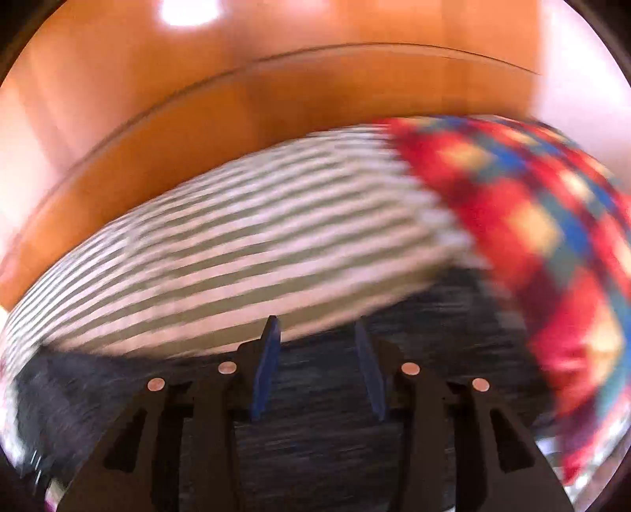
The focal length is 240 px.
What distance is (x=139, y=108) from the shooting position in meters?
0.236

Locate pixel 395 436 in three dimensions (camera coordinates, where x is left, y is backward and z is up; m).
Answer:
(-0.047, -0.104, -0.096)

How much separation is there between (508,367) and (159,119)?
484mm

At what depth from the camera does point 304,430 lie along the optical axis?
0.372 ft

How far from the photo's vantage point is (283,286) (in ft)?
0.593

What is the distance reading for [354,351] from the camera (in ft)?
0.465

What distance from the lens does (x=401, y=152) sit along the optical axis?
235 mm

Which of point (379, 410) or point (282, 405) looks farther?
point (282, 405)

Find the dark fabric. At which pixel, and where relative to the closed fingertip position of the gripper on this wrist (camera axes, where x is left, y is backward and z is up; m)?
(327, 412), offset (-0.008, 0.011, -0.047)

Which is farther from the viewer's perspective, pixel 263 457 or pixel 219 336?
pixel 219 336

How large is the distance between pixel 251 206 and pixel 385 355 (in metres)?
0.203

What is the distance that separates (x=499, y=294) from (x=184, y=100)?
43.0cm

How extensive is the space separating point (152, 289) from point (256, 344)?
6.43 inches

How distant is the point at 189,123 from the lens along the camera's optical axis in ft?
0.948

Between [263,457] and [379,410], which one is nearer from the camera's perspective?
[379,410]

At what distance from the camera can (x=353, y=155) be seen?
0.254 meters

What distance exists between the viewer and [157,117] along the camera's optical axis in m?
0.261

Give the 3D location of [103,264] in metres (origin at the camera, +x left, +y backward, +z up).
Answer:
(0.282, -0.239, 0.000)
